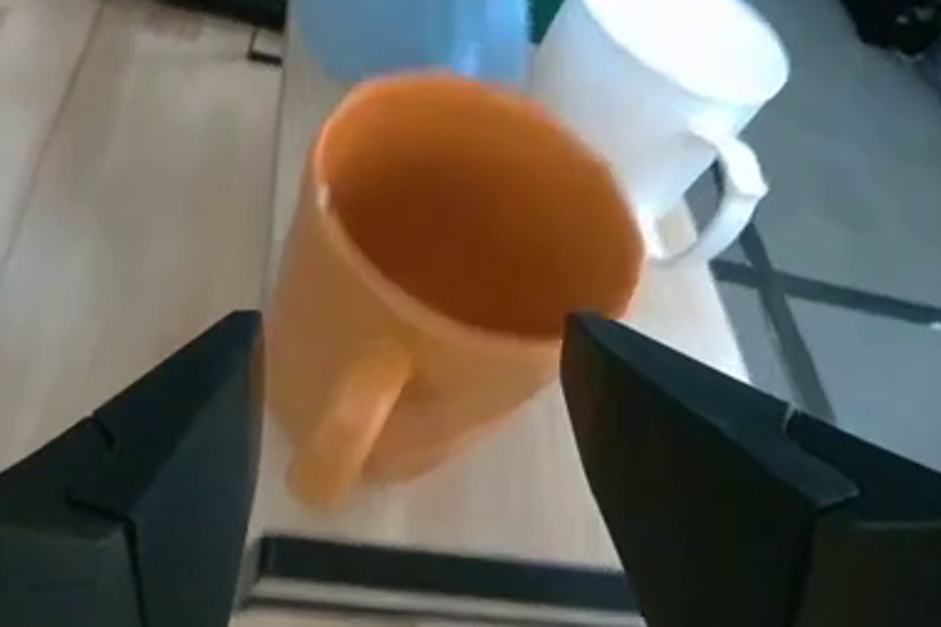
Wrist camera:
How far must you still advance to be level with the orange cup at pixel <449, 271>?
1: 0.245 meters
2: 0.456 meters
3: 0.131 meters
=> 3
Looking at the image, is the orange cup at pixel <449, 271> situated on the gripper's left or right?
1: left
2: right
=> 2
